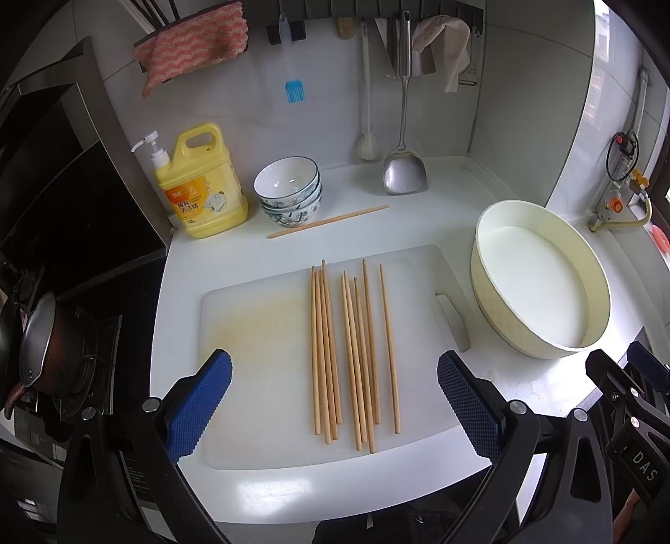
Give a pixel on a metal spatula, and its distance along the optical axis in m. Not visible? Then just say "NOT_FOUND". (x=404, y=167), 0.458 metres
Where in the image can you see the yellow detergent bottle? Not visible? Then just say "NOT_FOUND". (x=201, y=184)
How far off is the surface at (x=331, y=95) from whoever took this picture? 0.391 metres.
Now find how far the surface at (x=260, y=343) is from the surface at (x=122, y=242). 0.414 metres.
